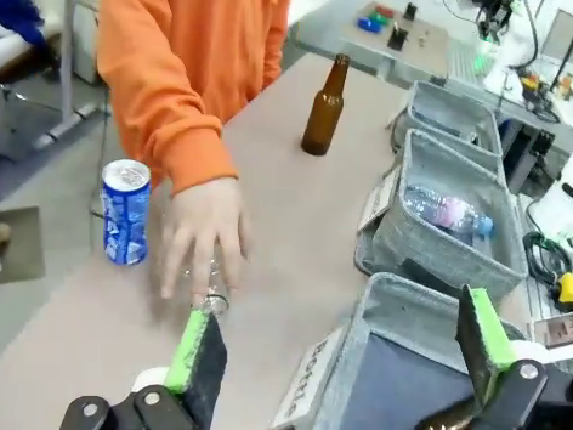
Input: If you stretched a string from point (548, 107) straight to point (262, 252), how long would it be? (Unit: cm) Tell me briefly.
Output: Straight line: 193.5 cm.
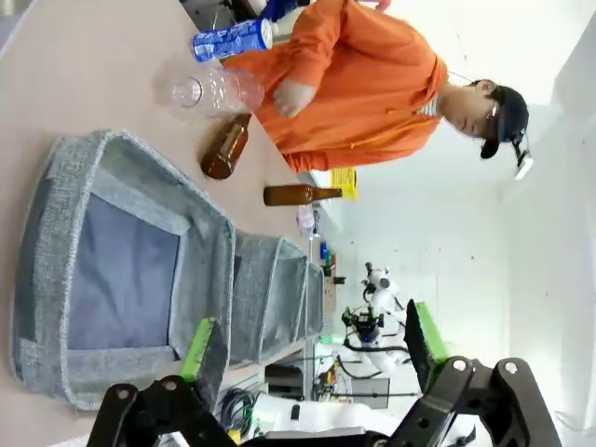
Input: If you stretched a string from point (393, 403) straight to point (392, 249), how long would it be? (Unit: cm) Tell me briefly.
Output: Straight line: 169.3 cm.
